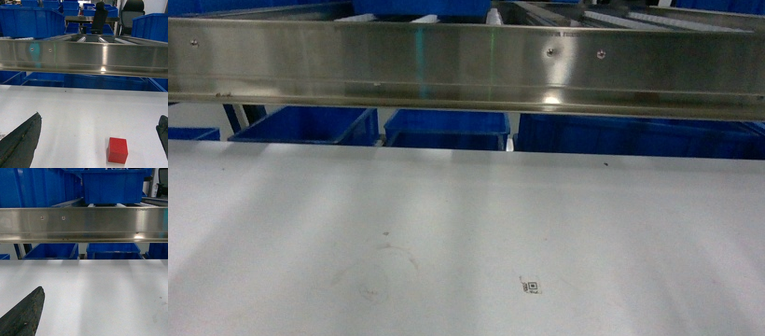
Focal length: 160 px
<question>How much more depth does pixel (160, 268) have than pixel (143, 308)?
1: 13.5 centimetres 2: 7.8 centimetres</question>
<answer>1</answer>
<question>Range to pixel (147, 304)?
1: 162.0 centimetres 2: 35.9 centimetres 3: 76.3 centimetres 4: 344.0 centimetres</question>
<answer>2</answer>
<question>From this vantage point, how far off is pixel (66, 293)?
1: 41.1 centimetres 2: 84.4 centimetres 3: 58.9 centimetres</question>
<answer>1</answer>
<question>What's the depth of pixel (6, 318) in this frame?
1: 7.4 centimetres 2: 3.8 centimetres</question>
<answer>1</answer>
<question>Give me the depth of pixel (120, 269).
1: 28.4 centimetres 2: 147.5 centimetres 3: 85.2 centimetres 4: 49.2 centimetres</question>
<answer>4</answer>
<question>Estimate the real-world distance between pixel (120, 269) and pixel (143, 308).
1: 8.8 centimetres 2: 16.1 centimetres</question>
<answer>2</answer>
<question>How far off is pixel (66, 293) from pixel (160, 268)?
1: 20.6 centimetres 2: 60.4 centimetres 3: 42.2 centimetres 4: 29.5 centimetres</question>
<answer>4</answer>
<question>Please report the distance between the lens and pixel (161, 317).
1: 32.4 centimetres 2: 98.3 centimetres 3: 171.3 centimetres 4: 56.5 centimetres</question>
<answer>1</answer>
